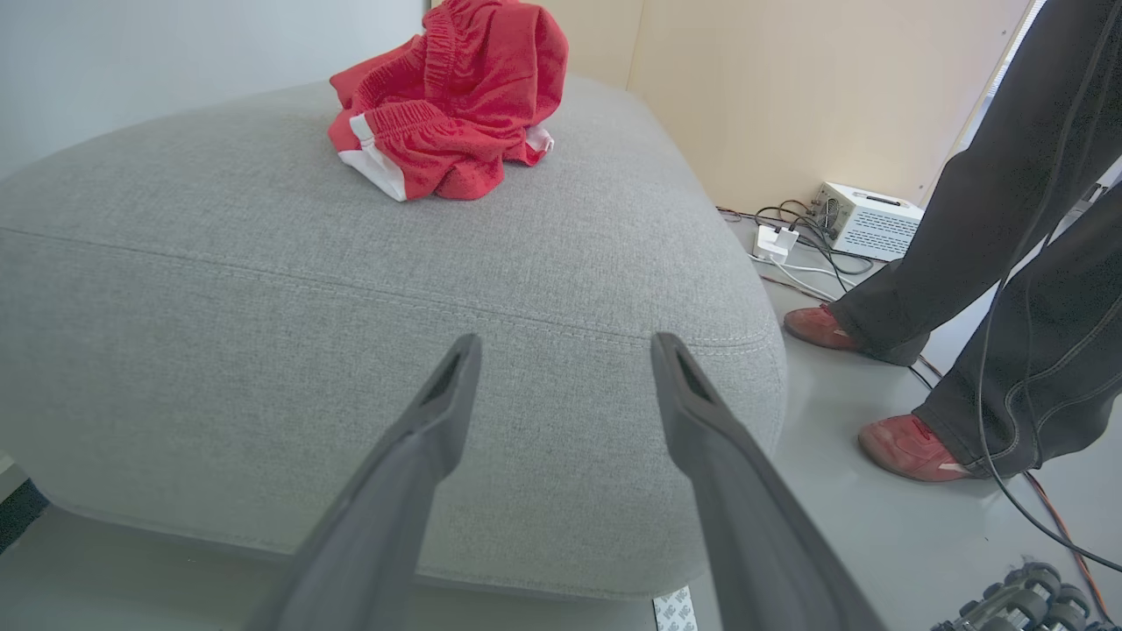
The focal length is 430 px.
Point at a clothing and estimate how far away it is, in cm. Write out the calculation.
Position in the image: (450, 99)
Edges: (412, 37), (502, 171)
Span in the image = sqrt((502 - 412)**2 + (171 - 37)**2) = 161 px
Real span ~ 10.2 cm
Depth = focal length * real span / span in the image = 430 * 10.2 / 161 = 27.2 cm
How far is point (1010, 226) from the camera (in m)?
0.553
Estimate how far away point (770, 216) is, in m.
1.414
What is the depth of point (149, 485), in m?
0.244
